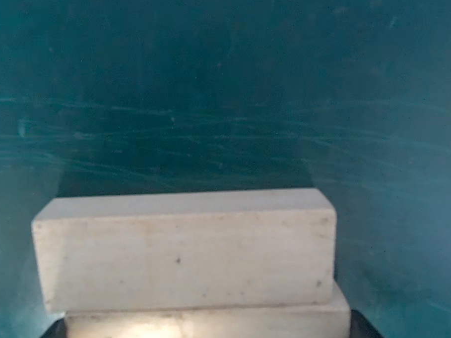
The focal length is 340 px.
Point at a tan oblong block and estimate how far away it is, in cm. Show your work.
Position in the image: (223, 248)
Edges: (36, 256), (333, 245)
Apparent size = sqrt((333 - 36)^2 + (256 - 245)^2) = 297 px
True size: about 7.3 cm
Depth = focal length * true size / apparent size = 340 * 7.3 / 297 = 8.4 cm
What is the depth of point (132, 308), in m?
0.086
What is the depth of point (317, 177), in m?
0.093
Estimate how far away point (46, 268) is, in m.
0.084
